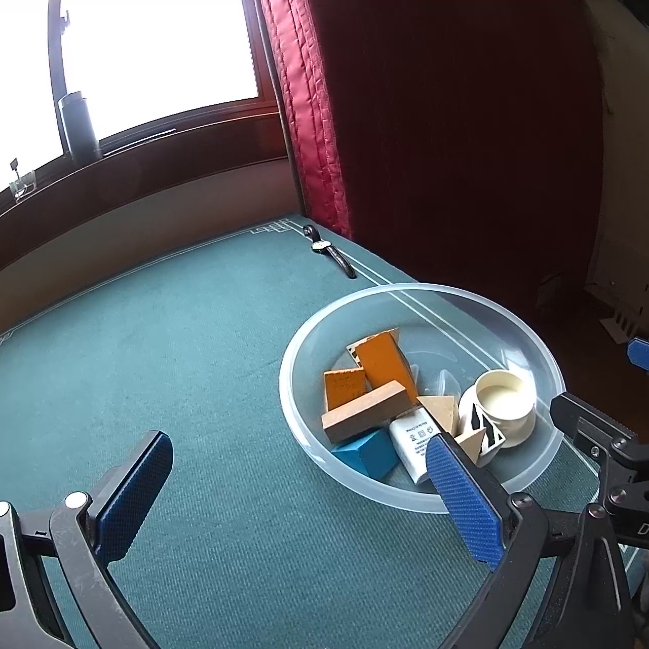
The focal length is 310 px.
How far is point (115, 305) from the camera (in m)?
0.437
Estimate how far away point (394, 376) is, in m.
0.220
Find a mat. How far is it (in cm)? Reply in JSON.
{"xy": [119, 354], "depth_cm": 33.4}
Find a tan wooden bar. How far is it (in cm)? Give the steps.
Location: (365, 417)
Opposite edges: (325, 432), (407, 393)
Size in pixels = √((407 - 325)² + (432 - 393)²) = 91 px
Actual size ≈ 6.0 cm
Depth = focal length · actual size / size in pixels = 310 · 6.0 / 91 = 20.4 cm
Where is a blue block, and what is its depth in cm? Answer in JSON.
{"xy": [365, 456], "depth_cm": 18.2}
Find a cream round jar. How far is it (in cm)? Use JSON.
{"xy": [502, 399], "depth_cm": 20.1}
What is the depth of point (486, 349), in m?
0.262
